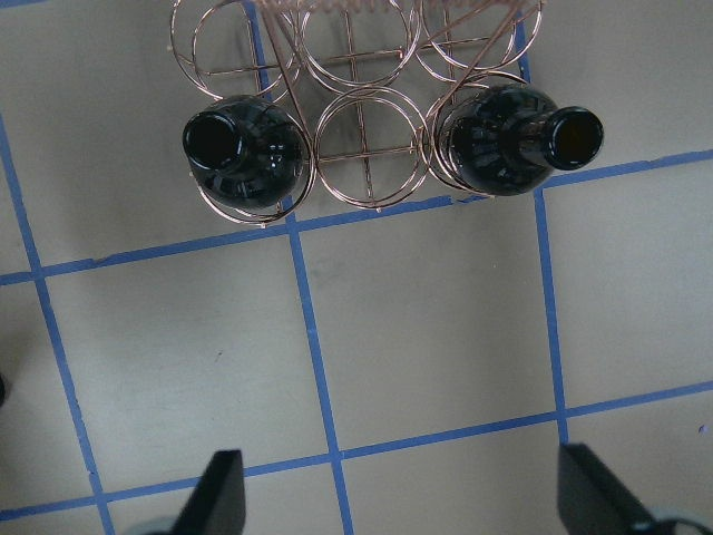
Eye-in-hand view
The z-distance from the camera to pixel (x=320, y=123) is 46 cm.
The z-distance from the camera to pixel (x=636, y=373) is 53 cm.
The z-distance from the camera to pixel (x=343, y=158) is 47 cm.
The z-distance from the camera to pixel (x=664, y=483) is 55 cm.
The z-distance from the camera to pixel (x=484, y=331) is 51 cm.
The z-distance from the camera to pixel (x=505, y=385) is 52 cm.
